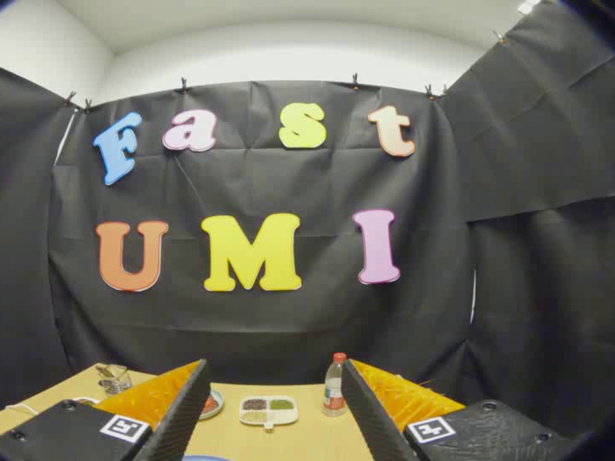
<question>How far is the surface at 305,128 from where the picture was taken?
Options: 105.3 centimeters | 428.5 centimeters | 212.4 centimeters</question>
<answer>105.3 centimeters</answer>
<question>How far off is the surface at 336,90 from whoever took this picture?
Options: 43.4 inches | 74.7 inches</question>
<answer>43.4 inches</answer>
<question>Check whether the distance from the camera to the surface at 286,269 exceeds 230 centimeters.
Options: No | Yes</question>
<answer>No</answer>
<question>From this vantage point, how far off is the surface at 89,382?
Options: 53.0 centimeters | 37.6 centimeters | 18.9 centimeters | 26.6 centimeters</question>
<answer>53.0 centimeters</answer>
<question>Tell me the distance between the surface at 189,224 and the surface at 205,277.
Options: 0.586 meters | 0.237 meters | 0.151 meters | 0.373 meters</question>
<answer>0.237 meters</answer>
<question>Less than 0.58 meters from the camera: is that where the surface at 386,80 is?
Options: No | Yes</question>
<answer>No</answer>
